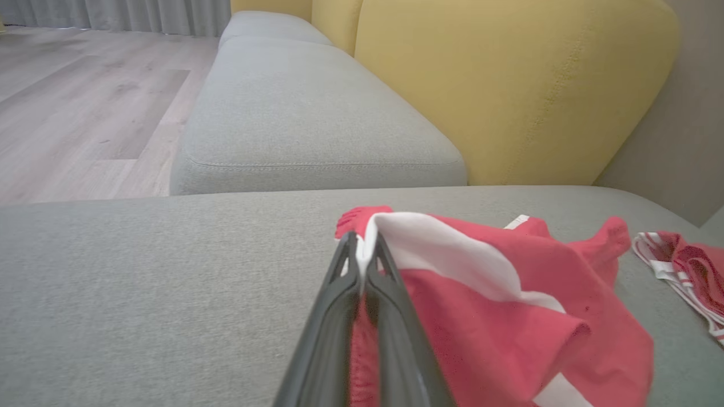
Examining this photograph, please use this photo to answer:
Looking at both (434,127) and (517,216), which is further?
(434,127)

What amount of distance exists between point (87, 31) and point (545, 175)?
383.8 cm

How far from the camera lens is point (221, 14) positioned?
287.1cm

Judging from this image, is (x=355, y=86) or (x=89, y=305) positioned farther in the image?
(x=355, y=86)

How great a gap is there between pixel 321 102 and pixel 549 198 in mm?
457

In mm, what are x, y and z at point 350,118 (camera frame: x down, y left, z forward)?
(-171, 22, 568)

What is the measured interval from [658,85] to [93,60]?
2.76m

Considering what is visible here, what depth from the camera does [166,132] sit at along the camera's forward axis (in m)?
1.15

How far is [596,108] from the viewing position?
0.50m

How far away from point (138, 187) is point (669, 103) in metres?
1.35

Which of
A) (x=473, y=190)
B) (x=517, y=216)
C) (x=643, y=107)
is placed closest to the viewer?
(x=517, y=216)

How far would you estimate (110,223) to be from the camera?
24.9cm

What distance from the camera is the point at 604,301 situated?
0.578ft

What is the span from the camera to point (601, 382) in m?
0.16

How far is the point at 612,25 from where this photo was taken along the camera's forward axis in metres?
0.42

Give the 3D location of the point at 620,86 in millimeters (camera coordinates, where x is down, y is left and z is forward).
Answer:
(-207, -456, 481)

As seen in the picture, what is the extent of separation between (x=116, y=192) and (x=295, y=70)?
643mm

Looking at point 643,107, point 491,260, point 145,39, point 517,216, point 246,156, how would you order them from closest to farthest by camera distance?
point 491,260 → point 517,216 → point 246,156 → point 643,107 → point 145,39

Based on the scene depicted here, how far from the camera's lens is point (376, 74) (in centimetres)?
112.6

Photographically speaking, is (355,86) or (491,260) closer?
(491,260)

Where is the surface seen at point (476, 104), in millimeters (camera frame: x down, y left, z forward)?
(-217, -251, 618)

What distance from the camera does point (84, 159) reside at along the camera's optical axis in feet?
3.00

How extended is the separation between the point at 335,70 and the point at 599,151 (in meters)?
0.70
